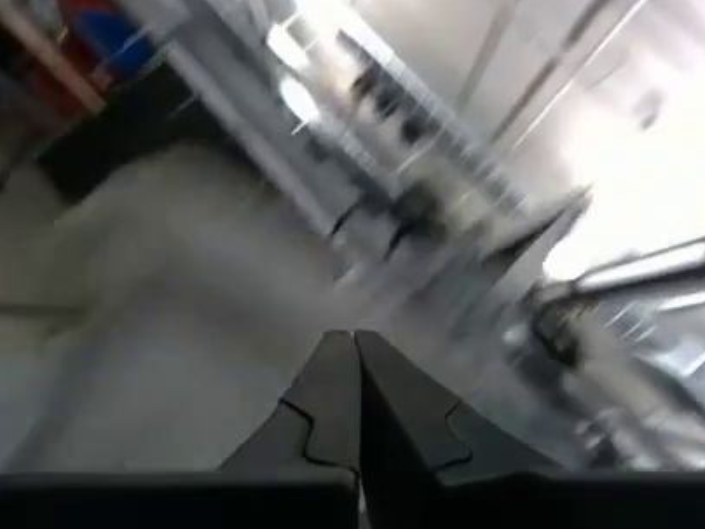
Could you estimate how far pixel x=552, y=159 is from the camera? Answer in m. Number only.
3.85
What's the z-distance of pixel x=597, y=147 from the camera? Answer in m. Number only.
3.41
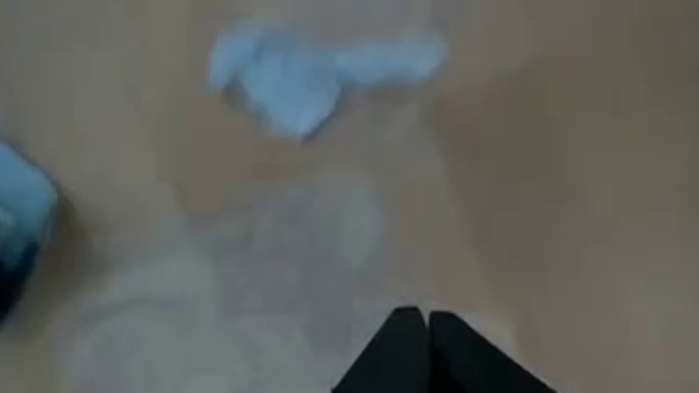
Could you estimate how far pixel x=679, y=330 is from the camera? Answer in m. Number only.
0.22
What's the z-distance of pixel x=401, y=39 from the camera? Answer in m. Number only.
0.22
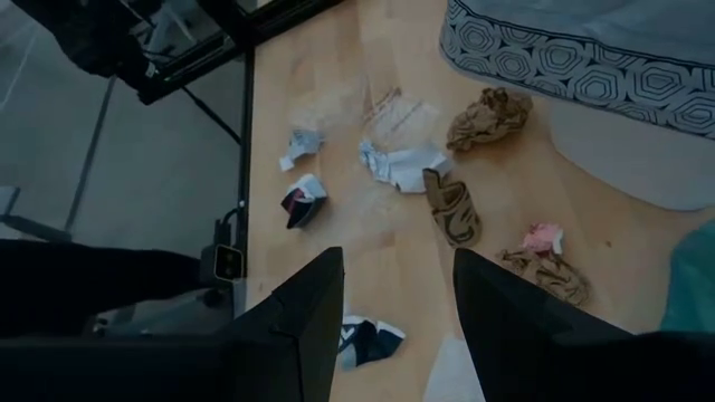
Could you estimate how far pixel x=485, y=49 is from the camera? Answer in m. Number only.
0.19
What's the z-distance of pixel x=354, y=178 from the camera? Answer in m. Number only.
0.45
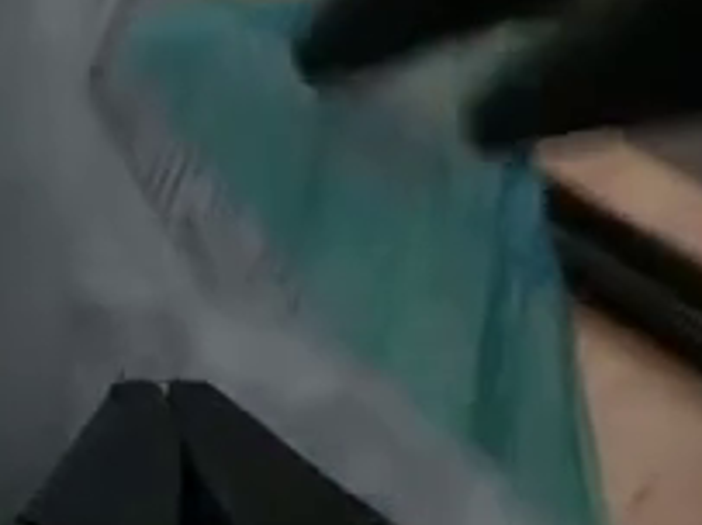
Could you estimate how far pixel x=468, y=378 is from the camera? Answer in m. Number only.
0.53
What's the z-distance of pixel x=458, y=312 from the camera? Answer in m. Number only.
0.56
